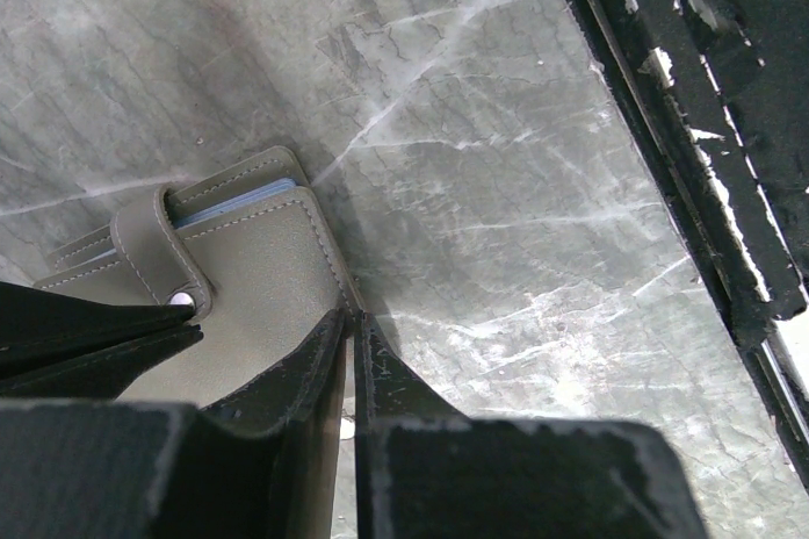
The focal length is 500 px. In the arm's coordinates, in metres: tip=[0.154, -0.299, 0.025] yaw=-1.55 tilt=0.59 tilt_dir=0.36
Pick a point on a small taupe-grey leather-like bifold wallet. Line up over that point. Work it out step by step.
Small taupe-grey leather-like bifold wallet: at (219, 245)
Going straight down, the gripper lands at: (363, 301)
Offset right in the image ≈ -0.045 m
Offset up in the image ≈ 0.019 m
Image right, in the arm's axes = (cos(yaw), sin(yaw)) = (cos(-1.55), sin(-1.55)) = (0.021, -1.000)
Image up, in the arm's axes = (-sin(yaw), cos(yaw)) = (1.000, 0.021)
Move = offset right × image right + offset up × image up = -0.045 × (0.021, -1.000) + 0.019 × (1.000, 0.021) = (0.018, 0.045) m
Target = tip + move = (0.154, -0.299) + (0.018, 0.045) = (0.172, -0.254) m
Length of the move = √(0.018² + 0.045²) = 0.048 m
Already lined up (within 0.02 m)? 0.048 ≥ 0.02, so no
